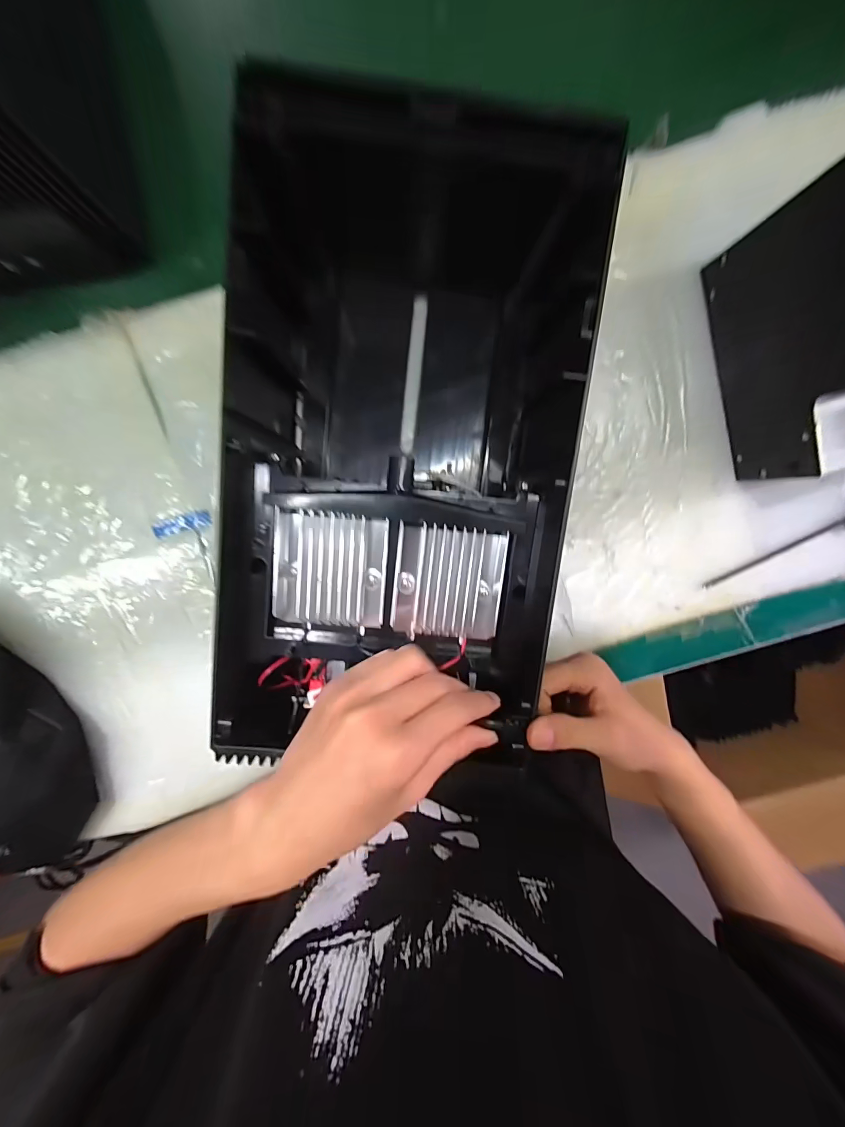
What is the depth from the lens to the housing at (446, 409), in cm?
27.7
